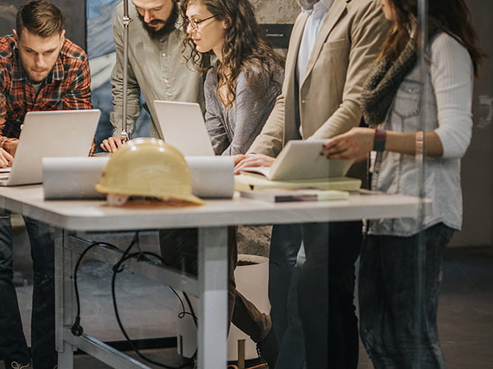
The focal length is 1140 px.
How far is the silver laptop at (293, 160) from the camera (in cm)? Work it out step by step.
Edges: (247, 169), (352, 163)
Real span: about 27.5 cm
Span in pixels = sqrt((352 - 247)^2 + (169 - 163)^2) = 105 px
Depth = focal length * real span / span in pixels = 1140 * 27.5 / 105 = 298.6 cm
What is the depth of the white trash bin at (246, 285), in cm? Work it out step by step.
Edges: (245, 255), (245, 360)
Real span: about 31.7 cm
Span in pixels = 360 - 255 = 105 px
Depth = focal length * real span / span in pixels = 1140 * 31.7 / 105 = 344.2 cm
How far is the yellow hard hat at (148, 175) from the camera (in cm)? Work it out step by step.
Edges: (95, 185), (192, 183)
Real span: about 21.9 cm
Span in pixels = sqrt((192 - 95)^2 + (185 - 183)^2) = 97 px
Depth = focal length * real span / span in pixels = 1140 * 21.9 / 97 = 257.4 cm
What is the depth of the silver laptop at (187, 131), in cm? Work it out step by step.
Edges: (154, 101), (213, 154)
Real span: about 21.9 cm
Span in pixels = sqrt((213 - 154)^2 + (154 - 101)^2) = 79 px
Depth = focal length * real span / span in pixels = 1140 * 21.9 / 79 = 316.0 cm
